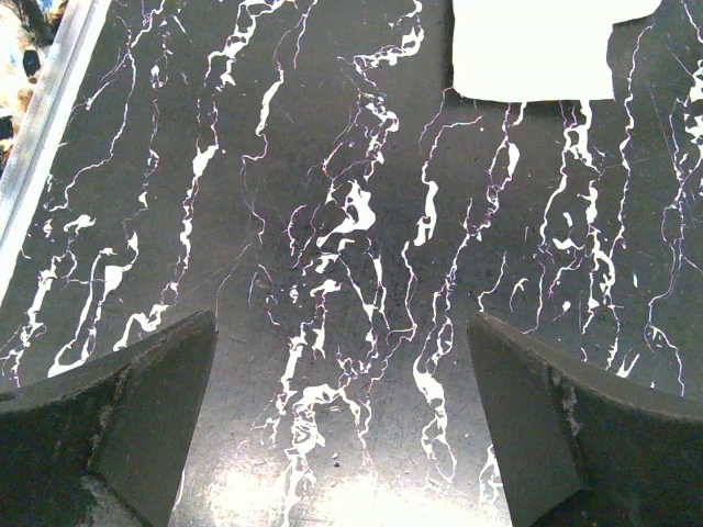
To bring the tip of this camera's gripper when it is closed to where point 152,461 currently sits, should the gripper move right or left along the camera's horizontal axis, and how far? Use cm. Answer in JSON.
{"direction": "left", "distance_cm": 4.5}

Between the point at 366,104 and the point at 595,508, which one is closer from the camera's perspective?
the point at 595,508

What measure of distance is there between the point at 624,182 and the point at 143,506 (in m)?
0.384

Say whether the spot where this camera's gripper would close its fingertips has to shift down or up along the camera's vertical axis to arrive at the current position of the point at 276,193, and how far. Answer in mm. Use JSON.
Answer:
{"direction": "up", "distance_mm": 75}

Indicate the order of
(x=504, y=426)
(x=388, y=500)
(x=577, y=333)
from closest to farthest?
(x=504, y=426) → (x=388, y=500) → (x=577, y=333)

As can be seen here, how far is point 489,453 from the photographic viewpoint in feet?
1.012

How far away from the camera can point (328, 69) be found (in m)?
0.345

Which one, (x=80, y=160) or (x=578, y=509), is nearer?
(x=578, y=509)

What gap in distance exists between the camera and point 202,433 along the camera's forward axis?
303 mm

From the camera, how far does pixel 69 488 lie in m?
0.072

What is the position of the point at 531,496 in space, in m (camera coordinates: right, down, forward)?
(0.044, 0.053, 0.099)

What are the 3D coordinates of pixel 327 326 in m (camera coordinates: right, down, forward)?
(-0.011, 0.043, 0.317)

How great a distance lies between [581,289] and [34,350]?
1.339 feet

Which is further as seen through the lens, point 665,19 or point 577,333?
point 665,19

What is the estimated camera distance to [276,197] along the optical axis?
1.078 ft

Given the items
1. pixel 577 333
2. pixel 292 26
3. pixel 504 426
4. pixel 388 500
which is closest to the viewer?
pixel 504 426

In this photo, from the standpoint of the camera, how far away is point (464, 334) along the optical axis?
1.048ft

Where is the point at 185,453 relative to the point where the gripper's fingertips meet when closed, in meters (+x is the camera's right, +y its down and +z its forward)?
(-0.045, 0.035, -0.027)

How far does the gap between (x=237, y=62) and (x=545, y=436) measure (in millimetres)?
346

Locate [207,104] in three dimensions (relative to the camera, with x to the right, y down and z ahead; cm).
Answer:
(-10.7, -12.8, 33.7)

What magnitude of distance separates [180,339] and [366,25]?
326 mm

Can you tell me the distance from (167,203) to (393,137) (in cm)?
18.1

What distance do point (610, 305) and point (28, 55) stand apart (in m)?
0.520

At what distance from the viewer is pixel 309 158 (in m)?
0.334

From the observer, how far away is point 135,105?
0.335 meters

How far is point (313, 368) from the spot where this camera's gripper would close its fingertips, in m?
0.173

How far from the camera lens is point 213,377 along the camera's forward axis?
0.309 meters
